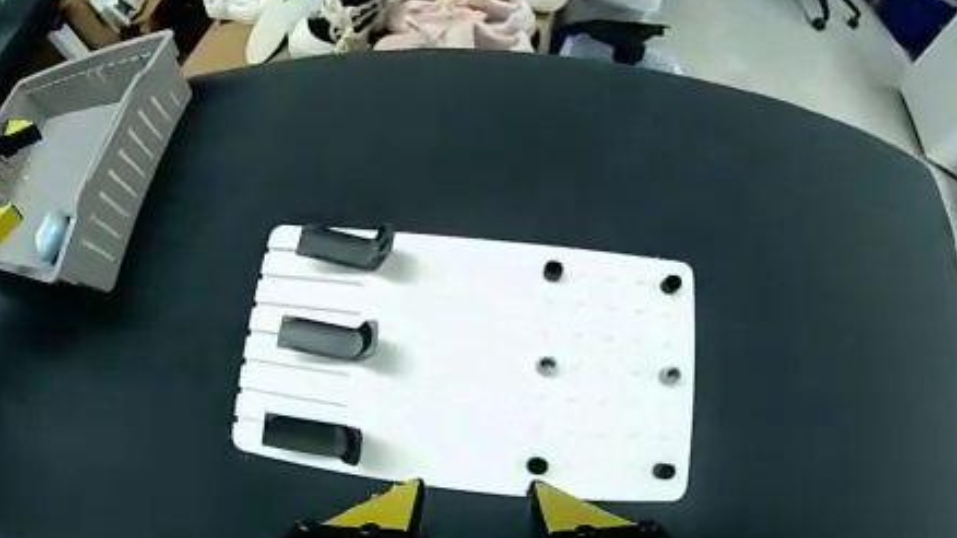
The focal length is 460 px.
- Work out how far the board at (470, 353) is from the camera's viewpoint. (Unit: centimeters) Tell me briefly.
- The board at (470, 353) has a depth from the camera of 28 centimeters.
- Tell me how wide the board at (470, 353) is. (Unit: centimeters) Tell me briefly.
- Width-wise, the board at (470, 353) comes in at 16 centimeters.
